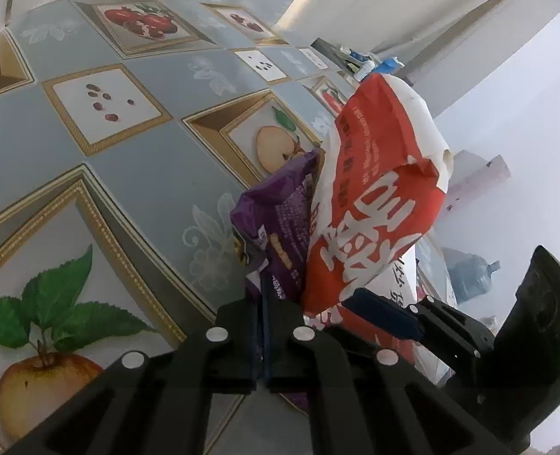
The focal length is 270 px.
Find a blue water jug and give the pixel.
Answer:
[471, 273]

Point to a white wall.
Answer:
(536, 109)

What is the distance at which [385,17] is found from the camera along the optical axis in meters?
0.865

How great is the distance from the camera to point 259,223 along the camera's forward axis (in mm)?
111

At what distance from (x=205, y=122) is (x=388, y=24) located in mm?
1297

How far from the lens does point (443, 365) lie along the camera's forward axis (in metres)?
0.224

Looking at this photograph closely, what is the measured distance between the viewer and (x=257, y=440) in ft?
0.305

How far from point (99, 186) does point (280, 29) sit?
0.469 metres

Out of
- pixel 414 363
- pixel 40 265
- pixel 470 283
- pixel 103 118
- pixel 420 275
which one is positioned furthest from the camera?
pixel 470 283

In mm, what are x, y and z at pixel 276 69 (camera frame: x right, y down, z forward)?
(-1, -186, 275)

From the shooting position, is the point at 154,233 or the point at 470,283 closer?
the point at 154,233

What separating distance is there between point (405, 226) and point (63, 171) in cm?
14.4

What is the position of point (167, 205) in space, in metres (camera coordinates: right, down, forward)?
(-0.054, -0.011, 0.119)

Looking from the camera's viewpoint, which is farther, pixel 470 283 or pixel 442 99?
pixel 470 283

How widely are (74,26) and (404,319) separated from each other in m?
0.316

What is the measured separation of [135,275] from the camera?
0.095 metres

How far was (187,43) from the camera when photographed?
0.638ft

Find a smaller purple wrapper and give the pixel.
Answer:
[280, 213]

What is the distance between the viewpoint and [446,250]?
4.860ft

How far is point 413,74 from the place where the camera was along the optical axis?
1.184m
